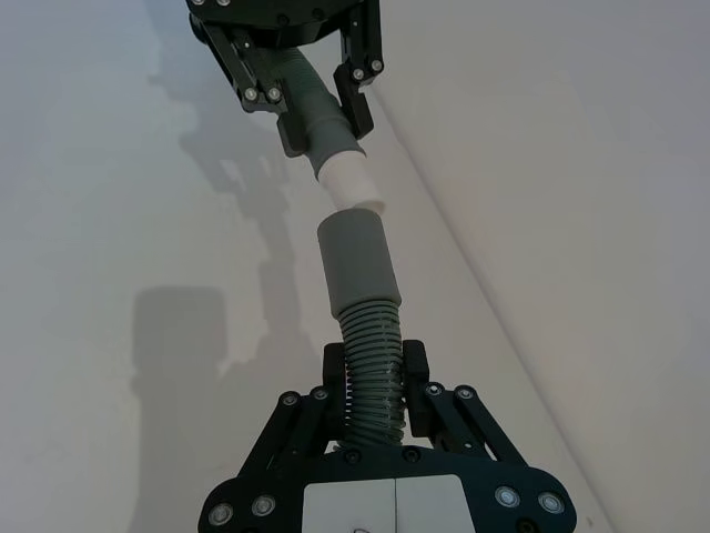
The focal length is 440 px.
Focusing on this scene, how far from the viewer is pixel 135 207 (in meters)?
0.308

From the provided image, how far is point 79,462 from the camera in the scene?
22.2cm

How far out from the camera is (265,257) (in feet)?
1.140

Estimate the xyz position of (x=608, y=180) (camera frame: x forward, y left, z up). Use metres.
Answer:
(0.407, -0.236, 0.081)

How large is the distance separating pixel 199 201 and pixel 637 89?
0.382 meters

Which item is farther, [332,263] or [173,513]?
[173,513]

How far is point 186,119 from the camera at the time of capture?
14.21 inches

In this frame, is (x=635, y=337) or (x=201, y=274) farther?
(x=635, y=337)

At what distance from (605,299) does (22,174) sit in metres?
0.493

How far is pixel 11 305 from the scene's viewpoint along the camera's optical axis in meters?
0.243

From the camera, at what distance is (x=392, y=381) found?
15.0 cm

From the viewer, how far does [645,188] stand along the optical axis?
0.386 meters

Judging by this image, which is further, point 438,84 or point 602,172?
point 438,84

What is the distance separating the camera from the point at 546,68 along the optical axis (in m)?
0.426

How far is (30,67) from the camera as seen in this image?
310 millimetres

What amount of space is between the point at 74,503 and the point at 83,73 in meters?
0.297

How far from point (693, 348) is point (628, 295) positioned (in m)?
0.067

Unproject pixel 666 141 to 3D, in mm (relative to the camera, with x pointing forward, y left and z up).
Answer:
(368, -263, 107)

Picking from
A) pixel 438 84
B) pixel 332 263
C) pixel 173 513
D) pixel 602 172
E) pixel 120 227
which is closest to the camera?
pixel 332 263

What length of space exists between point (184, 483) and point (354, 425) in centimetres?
15.5

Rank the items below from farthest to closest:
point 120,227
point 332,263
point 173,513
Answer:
point 120,227 → point 173,513 → point 332,263

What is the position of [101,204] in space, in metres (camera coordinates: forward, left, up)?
(0.295, 0.174, 0.042)

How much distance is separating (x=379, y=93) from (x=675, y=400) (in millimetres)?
475
